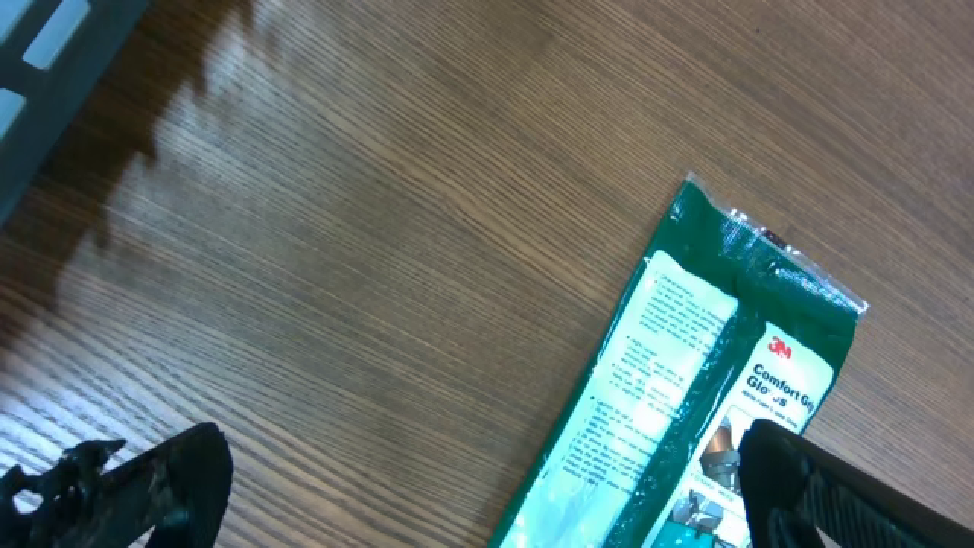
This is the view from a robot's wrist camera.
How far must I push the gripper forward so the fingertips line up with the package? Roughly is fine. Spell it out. Five inches.
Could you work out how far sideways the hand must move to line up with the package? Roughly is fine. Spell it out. Right five inches.
